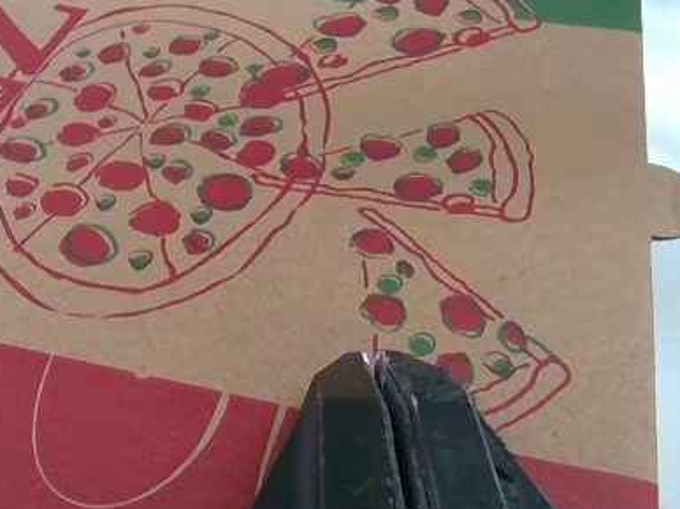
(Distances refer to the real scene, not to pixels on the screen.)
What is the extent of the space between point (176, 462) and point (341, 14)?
128mm

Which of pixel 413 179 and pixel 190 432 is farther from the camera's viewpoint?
pixel 413 179

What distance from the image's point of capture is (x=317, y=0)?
0.188 meters

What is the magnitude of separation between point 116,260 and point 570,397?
3.17 inches

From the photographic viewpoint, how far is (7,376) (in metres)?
0.106

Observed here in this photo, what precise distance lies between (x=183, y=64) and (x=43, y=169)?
4.6 cm

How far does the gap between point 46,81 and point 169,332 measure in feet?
0.288

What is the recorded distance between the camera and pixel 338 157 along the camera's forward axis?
0.477ft

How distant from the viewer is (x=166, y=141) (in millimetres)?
150

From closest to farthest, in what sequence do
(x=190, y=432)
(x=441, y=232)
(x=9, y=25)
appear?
(x=190, y=432)
(x=441, y=232)
(x=9, y=25)

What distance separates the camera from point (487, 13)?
0.182 metres

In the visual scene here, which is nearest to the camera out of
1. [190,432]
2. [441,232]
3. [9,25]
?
[190,432]

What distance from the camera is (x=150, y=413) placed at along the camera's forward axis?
101mm

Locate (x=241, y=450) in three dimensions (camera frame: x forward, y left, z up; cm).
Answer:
(9.7, 1.4, -2.8)

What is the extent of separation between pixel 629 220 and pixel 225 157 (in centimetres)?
8.0

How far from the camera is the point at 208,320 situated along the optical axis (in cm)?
11.4

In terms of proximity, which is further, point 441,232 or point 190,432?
point 441,232

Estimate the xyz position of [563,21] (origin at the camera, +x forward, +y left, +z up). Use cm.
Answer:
(17.9, -5.5, 5.8)

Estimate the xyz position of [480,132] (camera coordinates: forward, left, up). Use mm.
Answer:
(149, -29, 25)

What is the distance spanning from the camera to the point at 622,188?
5.36 inches

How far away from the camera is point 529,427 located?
0.325 feet

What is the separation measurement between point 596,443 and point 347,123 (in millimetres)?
85

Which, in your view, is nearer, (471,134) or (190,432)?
(190,432)
